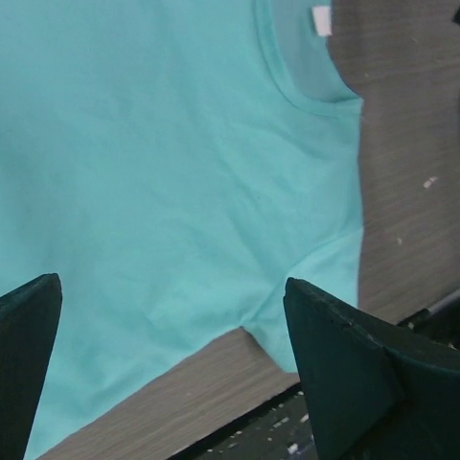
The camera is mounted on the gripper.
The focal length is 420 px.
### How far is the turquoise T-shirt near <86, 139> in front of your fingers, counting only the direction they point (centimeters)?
In the pointing direction, the distance still to close between the jaws and the turquoise T-shirt near <86, 139> is 16.9 cm.

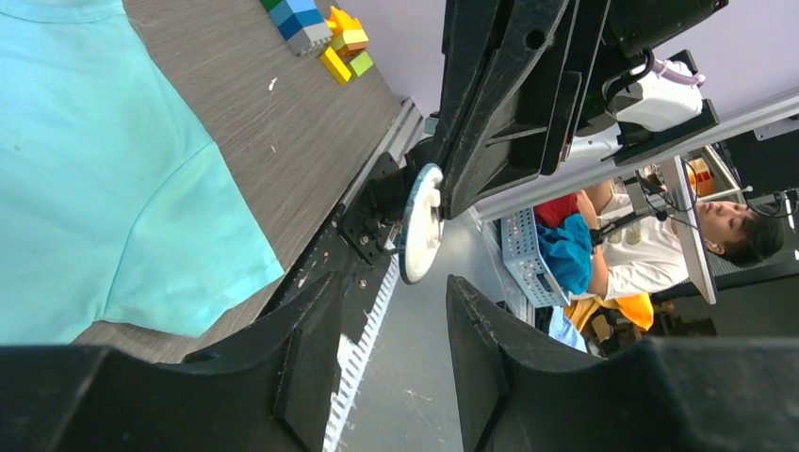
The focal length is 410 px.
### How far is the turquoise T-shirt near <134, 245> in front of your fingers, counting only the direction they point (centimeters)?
In the pointing direction, the distance still to close between the jaws and the turquoise T-shirt near <134, 245> is 9.1 cm.

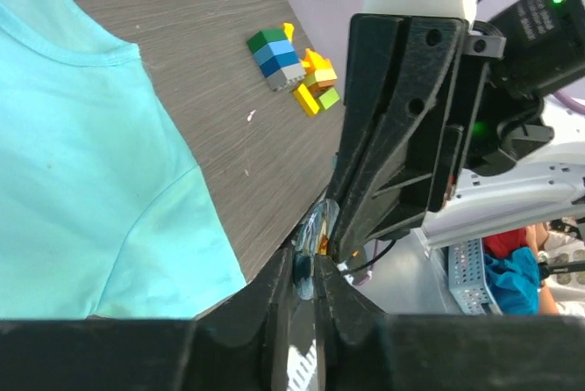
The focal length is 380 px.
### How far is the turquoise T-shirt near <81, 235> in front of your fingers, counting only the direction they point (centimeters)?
In the pointing direction, the distance still to close between the jaws and the turquoise T-shirt near <81, 235> is 9.2 cm.

